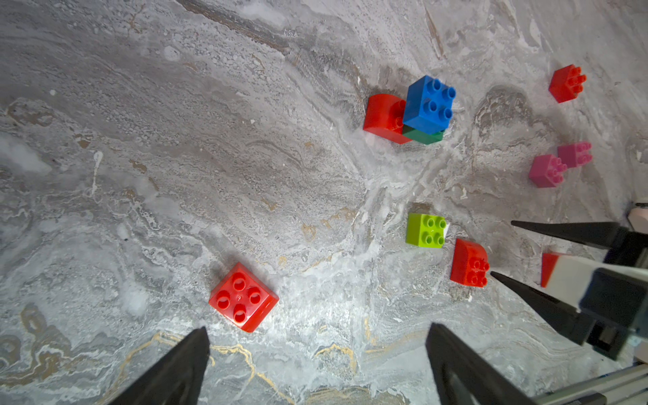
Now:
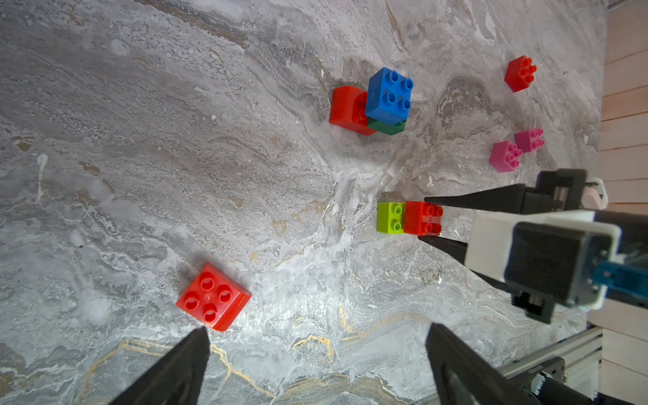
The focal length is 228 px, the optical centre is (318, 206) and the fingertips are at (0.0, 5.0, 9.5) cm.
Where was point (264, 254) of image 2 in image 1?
[293, 258]
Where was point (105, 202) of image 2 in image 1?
[149, 199]
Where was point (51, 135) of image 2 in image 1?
[107, 134]
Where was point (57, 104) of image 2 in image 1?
[114, 106]
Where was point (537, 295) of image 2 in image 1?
[611, 327]
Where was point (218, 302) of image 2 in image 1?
[248, 303]
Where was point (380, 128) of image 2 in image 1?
[416, 137]
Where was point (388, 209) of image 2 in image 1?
[419, 221]
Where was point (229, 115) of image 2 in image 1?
[267, 120]
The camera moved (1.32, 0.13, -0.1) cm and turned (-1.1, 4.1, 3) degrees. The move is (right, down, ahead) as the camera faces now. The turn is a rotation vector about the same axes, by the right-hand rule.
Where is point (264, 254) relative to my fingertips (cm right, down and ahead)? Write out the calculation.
Same point in image 1: (293, 258)
Lens distortion: small
Without the rotation = (293, 258) rotated by (1.1, -4.1, -3) degrees = (279, 256)
Disparity in x = 279 - 264 = 15 px
Pixels from centre = 279 - 318 = -39 px
Depth = (focal length * move right - pixels from centre * move ahead) / disparity = (228 * 1.32 - (-39) * (-0.1)) / 15 = (300.96 - 3.9) / 15 = 297.06 / 15 = 19.8 cm
Right of the camera: about -4.6 cm
Down from the camera: about 3.9 cm
From the fingertips = (right, down, depth) - fingertips = (-4.6, 3.9, 19.8) - (0.0, 5.0, 9.5) = (-4.6, -1.1, 10.3) cm
Between the fingers? no
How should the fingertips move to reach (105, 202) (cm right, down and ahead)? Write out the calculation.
Same point in image 1: (149, 199)
Lens distortion: small
Without the rotation = (149, 199) rotated by (1.1, -4.1, -3) degrees = (122, 204)
Disparity in x = 122 - 105 = 17 px
Pixels from centre = 122 - 318 = -196 px
Depth = (focal length * move right - pixels from centre * move ahead) / disparity = (228 * 1.32 - (-196) * (-0.1)) / 17 = (300.96 - 19.6) / 17 = 281.36 / 17 = 16.6 cm
Right of the camera = (x - centre x) * depth / focal length = (105 - 318) * 16.6 / 228 = -15.5 cm
Down from the camera = (y - centre y) * depth / focal length = (202 - 206) * 16.6 / 228 = -0.3 cm
From the fingertips = (right, down, depth) - fingertips = (-15.5, -0.3, 16.6) - (0.0, 5.0, 9.5) = (-15.5, -5.3, 7.1) cm
Between the fingers? no
